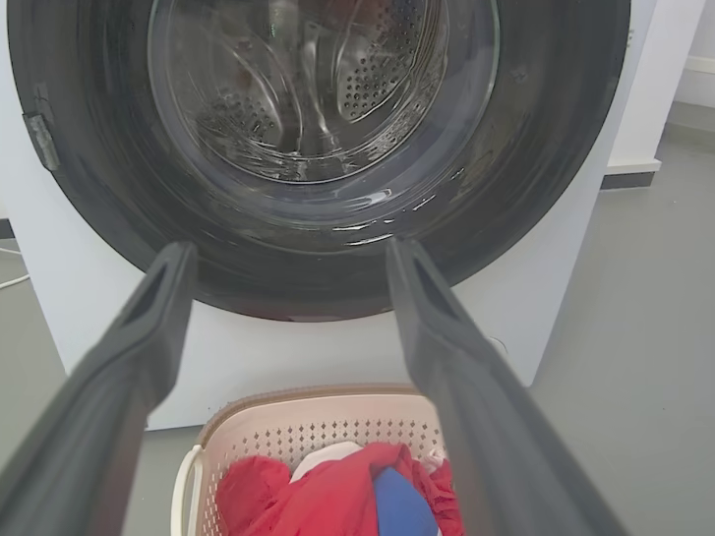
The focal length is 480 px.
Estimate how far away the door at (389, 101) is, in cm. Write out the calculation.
Real size: about 48.0 cm
Opposite edges: (21, 101), (609, 101)
Apparent size = 609 - 21 = 588 px
Distance from the camera = focal length * real size / apparent size = 480 * 48.0 / 588 = 39.2 cm
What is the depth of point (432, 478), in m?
0.54
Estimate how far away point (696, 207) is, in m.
1.14
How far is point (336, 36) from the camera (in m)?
0.45
